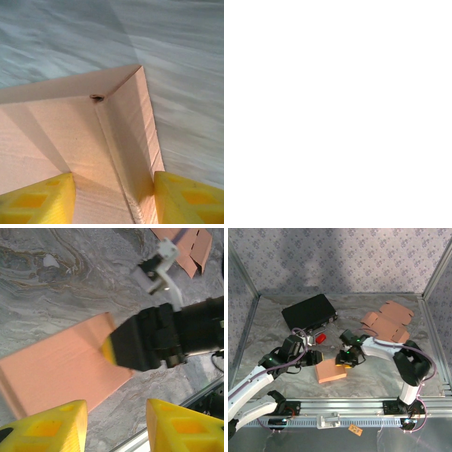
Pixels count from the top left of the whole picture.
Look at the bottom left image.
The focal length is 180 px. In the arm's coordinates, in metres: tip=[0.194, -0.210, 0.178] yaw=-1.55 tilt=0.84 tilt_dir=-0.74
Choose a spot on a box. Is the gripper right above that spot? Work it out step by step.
Box: at (60, 368)
Going straight down, the gripper lands at: (44, 385)
Error right in the image ≈ 0.016 m
Error up in the image ≈ 0.018 m
Image right, in the arm's axes = (cos(yaw), sin(yaw)) = (cos(-1.55), sin(-1.55)) = (0.021, -1.000)
Image up, in the arm's axes = (-sin(yaw), cos(yaw)) = (1.000, 0.021)
Move = error right × image right + error up × image up = 0.016 × (0.021, -1.000) + 0.018 × (1.000, 0.021) = (0.018, -0.016) m
New position = tip + move = (0.194, -0.210) + (0.018, -0.016) = (0.212, -0.226) m
Length of the move = √(0.018² + (-0.016)²) = 0.024 m
Lined up (within 0.02 m)? 0.024 ≥ 0.02, so no
